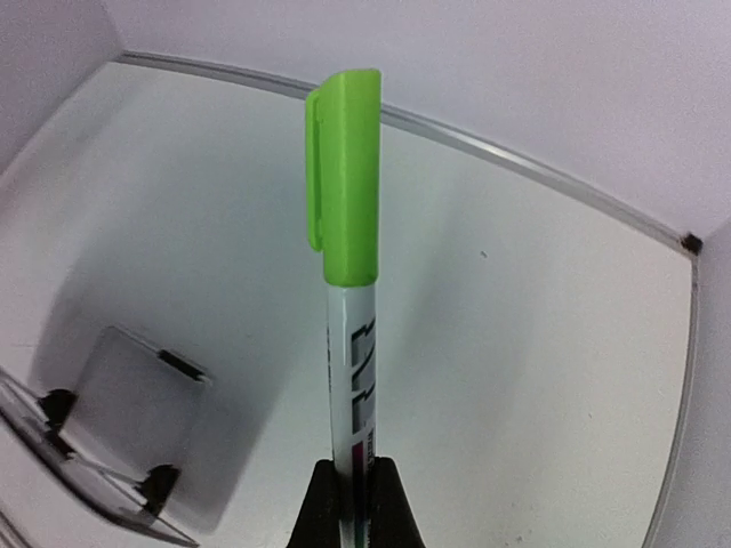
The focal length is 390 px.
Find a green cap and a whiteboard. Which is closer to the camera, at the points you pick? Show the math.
Green cap: pixel (344, 107), depth ~ 6.7 cm
Whiteboard: pixel (533, 316), depth ~ 38.8 cm
Comparison: 6.7 < 38.8
Closer to the camera: green cap
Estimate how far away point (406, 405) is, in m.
0.354
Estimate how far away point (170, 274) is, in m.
0.413
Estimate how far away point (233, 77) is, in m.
0.563
